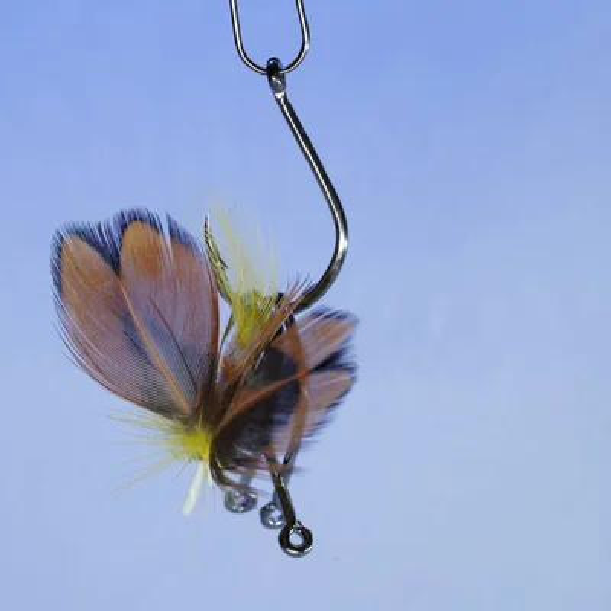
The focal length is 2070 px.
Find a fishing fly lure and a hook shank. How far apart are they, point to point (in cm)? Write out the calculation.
Fishing fly lure: pixel (187, 353), depth ≈ 17.5 cm
Hook shank: pixel (321, 181), depth ≈ 17.7 cm
Difference across the image ≈ 1.9 cm
Depth difference = 17.7 − 17.5 = 0.2 cm
Straight-line distance = √(difference across the image² + depth difference²) = √(1.9² + 0.2²) = 1.9 cm
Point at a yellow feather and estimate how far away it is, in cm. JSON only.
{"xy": [242, 277], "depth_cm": 17.7}
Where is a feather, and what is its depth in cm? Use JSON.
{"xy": [138, 310], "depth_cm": 17.5}
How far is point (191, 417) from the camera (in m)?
0.175
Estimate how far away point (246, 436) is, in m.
0.174
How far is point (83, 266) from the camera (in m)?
0.174
